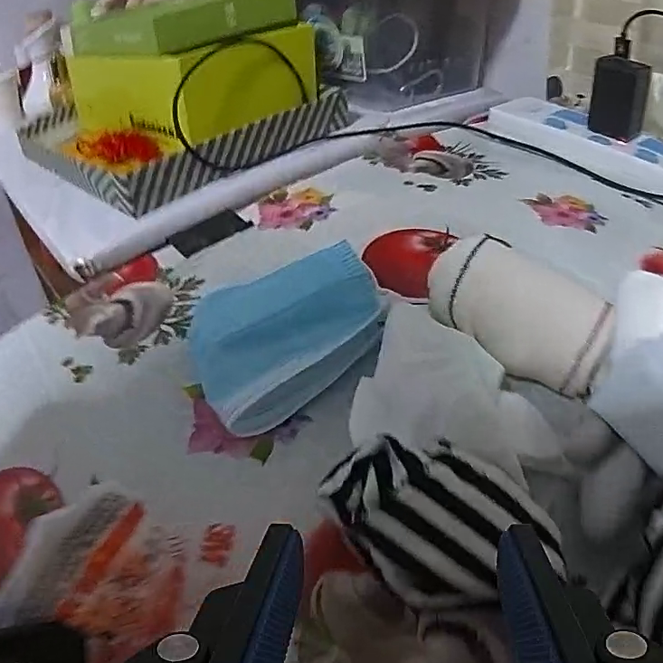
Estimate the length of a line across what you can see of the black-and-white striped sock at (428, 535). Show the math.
Actual size ~ 4.7 cm
Opposite edges: (378, 578), (503, 472)
Size in pixels = sqrt((503 - 378)**2 + (578 - 472)**2) = 164 px
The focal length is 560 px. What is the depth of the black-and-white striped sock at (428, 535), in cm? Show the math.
Distance from the camera = focal length * actual size / size in pixels = 560 * 4.7 / 164 = 16.0 cm
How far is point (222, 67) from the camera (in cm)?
37.4
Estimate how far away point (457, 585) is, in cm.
15.1
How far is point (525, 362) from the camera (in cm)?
21.5
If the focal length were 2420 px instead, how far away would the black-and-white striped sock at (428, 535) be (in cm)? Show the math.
Distance from the camera = focal length * actual size / size in pixels = 2420 * 4.7 / 164 = 69.4 cm
